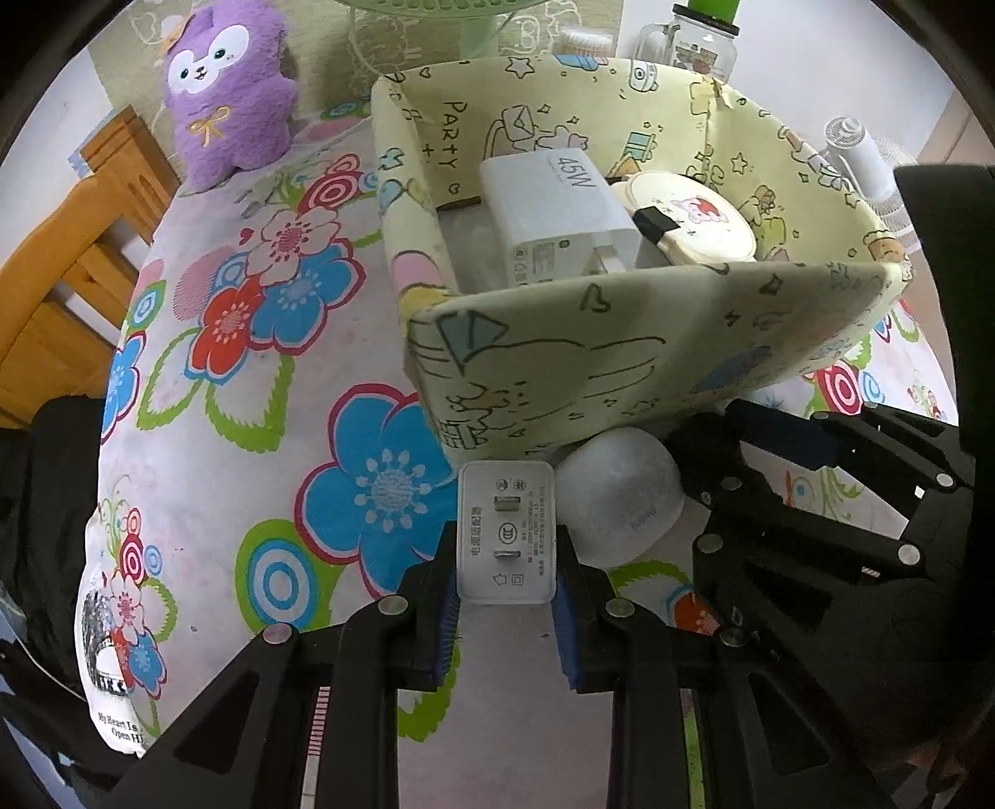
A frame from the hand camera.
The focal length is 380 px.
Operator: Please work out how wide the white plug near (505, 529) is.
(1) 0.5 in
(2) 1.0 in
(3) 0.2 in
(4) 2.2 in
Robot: (2) 1.0 in
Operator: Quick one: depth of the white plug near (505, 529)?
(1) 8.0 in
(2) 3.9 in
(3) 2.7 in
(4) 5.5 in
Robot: (2) 3.9 in
